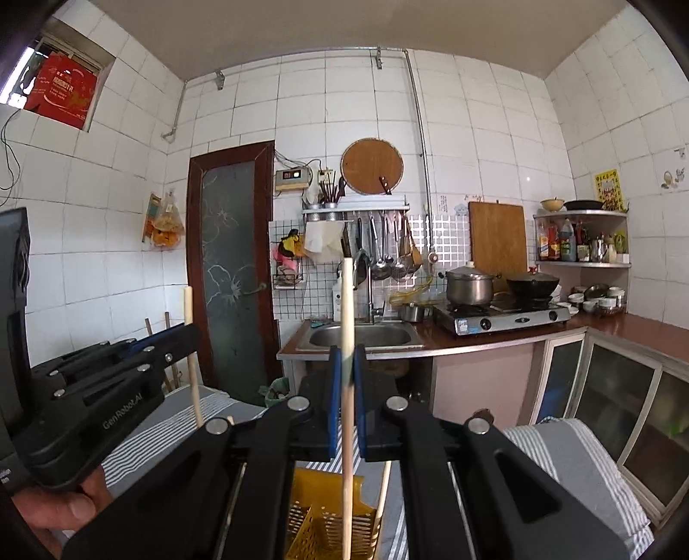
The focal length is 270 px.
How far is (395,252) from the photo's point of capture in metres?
1.475

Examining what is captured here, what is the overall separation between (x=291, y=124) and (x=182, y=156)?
84.8 cm

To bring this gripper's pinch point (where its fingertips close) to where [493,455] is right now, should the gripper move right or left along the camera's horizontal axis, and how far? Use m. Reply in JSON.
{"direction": "right", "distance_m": 0.037}

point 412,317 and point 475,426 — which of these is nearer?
point 475,426

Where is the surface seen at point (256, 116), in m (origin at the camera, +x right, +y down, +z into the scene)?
(-0.605, -1.136, 1.478)

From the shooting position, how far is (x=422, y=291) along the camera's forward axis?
149.6cm

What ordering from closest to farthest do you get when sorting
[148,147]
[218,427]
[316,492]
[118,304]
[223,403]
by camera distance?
[218,427]
[316,492]
[223,403]
[118,304]
[148,147]

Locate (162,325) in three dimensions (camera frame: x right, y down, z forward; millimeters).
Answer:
(-1315, 301, 1561)

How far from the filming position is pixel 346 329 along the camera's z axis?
0.120 m

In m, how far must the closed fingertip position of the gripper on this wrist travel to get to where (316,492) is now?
0.176

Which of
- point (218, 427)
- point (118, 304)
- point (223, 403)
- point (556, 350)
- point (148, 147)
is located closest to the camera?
point (218, 427)

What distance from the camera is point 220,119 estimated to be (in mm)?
1486

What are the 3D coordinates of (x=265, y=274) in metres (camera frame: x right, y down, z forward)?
(-0.486, -0.054, 1.572)

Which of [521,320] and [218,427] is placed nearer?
[218,427]

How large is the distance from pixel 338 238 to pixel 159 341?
4.310 feet

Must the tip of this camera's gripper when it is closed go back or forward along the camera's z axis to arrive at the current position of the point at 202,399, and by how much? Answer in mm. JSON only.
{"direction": "forward", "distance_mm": 453}

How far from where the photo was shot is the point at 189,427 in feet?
1.493

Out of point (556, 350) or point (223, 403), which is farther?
point (556, 350)

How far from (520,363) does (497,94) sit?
1895 millimetres

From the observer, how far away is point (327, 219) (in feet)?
4.693

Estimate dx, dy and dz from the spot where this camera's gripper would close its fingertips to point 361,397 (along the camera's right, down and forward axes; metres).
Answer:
(0.004, 0.002, -0.047)

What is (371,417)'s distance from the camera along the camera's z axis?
7.4 cm

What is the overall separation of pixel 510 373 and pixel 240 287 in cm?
161.6

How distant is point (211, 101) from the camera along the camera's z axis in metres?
1.471

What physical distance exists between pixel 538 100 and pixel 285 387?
2943mm

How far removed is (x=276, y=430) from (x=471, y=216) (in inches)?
65.87

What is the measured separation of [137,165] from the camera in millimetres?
1219
